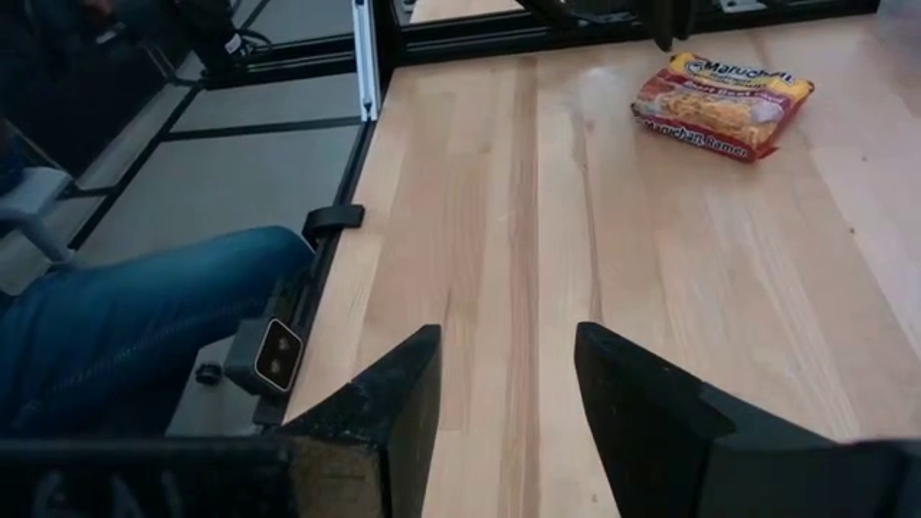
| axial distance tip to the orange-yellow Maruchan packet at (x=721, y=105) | 32.1 centimeters. |
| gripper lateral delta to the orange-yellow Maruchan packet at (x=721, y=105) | Right 20.9 centimeters. |
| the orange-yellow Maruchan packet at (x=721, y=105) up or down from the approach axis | Up. |
